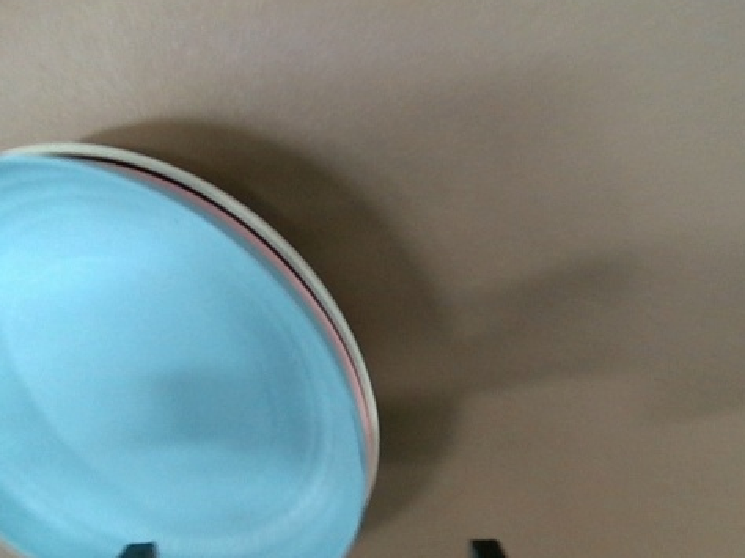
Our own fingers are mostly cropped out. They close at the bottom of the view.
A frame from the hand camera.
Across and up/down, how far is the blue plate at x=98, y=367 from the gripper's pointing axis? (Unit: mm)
Left: 94 mm, then up: 36 mm.
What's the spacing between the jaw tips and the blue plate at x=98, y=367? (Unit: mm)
135 mm.
